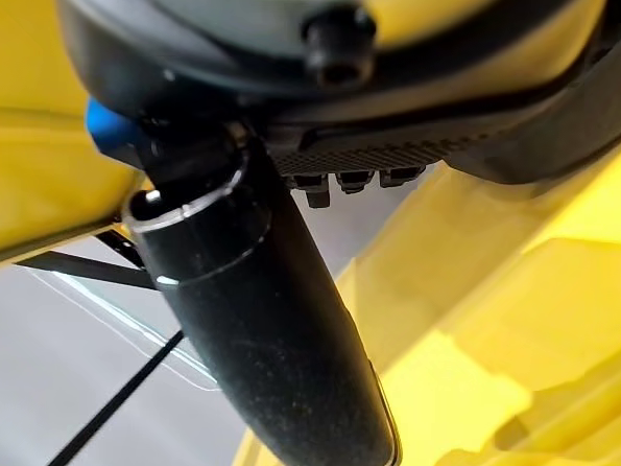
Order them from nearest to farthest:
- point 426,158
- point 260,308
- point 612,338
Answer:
1. point 260,308
2. point 426,158
3. point 612,338

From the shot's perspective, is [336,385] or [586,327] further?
[586,327]

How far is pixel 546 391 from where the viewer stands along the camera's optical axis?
0.108 m

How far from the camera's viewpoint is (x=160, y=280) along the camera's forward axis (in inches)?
2.10

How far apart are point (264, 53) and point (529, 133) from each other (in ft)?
0.543

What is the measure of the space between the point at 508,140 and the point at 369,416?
16.5cm

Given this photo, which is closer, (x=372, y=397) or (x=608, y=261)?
(x=372, y=397)

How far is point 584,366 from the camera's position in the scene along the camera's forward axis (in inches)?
4.04

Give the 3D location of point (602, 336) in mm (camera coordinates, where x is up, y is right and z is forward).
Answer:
(-36, 100, 104)

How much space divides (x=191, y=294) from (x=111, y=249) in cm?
61.9

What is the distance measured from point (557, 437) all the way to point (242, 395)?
0.349ft

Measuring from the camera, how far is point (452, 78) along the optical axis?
0.050 metres

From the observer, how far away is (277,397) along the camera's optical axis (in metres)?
0.060

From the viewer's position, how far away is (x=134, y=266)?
57.2cm

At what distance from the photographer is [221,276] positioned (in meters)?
0.052

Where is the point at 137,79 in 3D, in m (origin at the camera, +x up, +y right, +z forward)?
(0.023, -0.026, 0.049)

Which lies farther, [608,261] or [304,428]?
[608,261]

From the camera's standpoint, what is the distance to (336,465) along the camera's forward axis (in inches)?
2.71

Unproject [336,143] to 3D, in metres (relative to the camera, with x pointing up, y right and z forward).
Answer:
(0.017, 0.005, 0.063)

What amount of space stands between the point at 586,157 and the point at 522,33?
16.2cm

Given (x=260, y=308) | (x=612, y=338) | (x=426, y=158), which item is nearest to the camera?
(x=260, y=308)

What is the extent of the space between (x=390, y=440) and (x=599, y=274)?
110mm

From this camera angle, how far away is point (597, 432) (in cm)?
9.0
